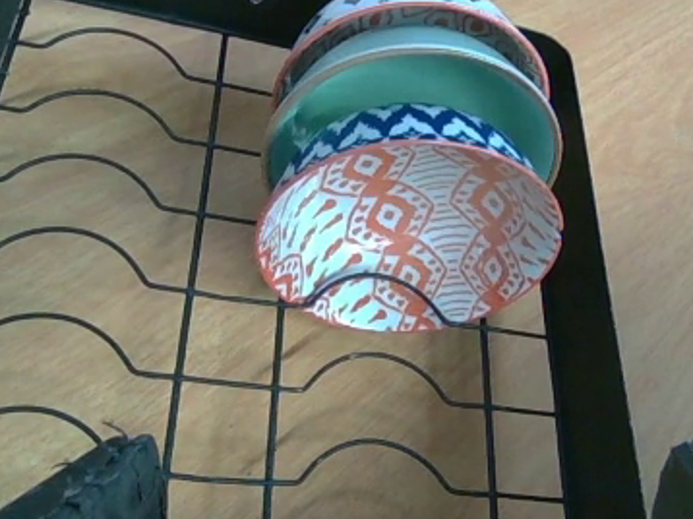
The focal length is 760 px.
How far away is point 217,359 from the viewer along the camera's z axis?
12.75 inches

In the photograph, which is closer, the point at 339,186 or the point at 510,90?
the point at 510,90

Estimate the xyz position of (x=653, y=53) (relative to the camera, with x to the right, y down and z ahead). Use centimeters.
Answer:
(20.6, -13.8, 48.6)

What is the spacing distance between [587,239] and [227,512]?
183 mm

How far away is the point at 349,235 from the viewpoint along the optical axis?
339 millimetres

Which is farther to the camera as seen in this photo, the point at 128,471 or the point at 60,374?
the point at 60,374

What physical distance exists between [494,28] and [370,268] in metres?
0.118

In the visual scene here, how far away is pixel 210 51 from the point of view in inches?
14.83

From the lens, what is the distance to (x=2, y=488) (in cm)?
28.1

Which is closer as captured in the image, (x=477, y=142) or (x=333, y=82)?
(x=477, y=142)

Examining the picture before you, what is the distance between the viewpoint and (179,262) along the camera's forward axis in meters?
0.336

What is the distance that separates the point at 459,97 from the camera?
27.7 centimetres

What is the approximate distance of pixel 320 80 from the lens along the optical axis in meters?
0.272

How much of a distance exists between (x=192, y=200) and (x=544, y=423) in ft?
0.626

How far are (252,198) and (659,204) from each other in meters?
0.236

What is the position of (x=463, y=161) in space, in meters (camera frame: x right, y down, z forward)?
(0.049, -0.041, 0.312)

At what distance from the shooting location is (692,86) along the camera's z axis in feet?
1.582

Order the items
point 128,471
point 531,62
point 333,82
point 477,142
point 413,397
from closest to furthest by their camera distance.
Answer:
point 128,471 → point 477,142 → point 333,82 → point 531,62 → point 413,397

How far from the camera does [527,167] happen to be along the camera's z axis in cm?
25.8

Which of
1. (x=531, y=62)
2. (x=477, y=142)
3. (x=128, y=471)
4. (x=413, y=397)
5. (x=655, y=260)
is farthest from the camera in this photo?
(x=655, y=260)

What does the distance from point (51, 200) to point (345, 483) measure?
6.75 inches

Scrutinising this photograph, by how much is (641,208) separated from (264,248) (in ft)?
0.786

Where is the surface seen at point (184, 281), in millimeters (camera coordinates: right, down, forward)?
(-69, 9, 333)
